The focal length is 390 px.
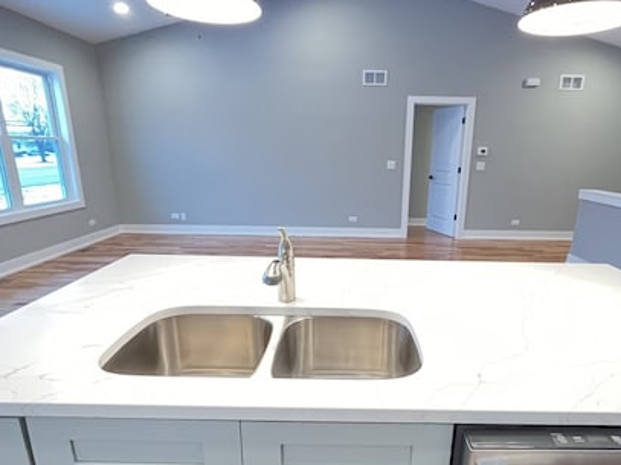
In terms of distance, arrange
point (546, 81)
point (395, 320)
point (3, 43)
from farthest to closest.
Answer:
point (546, 81) > point (3, 43) > point (395, 320)

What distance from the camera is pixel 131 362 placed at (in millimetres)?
1125

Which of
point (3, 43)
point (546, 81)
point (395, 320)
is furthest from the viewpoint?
point (546, 81)

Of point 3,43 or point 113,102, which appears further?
point 113,102

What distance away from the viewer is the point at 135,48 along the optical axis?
231 inches

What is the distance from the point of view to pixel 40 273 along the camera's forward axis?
4458mm

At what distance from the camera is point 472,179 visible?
5.66 meters

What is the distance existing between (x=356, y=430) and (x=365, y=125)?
212 inches

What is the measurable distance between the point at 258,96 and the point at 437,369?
18.1ft

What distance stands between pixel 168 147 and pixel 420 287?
5.45 meters

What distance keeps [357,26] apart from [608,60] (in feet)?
11.5

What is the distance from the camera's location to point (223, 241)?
5739 millimetres

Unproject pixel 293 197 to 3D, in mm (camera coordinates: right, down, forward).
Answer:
(-205, -502, 5973)

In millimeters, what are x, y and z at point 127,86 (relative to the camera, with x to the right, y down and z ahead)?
(-2509, -2022, 5970)

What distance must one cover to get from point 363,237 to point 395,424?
527 cm

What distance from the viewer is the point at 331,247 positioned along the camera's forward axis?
528cm

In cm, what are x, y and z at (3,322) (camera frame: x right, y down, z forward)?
(-81, 25, 113)

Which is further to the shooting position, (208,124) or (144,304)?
(208,124)

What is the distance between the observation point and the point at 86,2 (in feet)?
15.3

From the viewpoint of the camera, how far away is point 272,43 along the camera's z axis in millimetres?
5654

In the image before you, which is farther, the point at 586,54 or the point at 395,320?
the point at 586,54

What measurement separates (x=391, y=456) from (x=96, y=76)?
6586 mm

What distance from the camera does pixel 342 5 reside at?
5497 millimetres
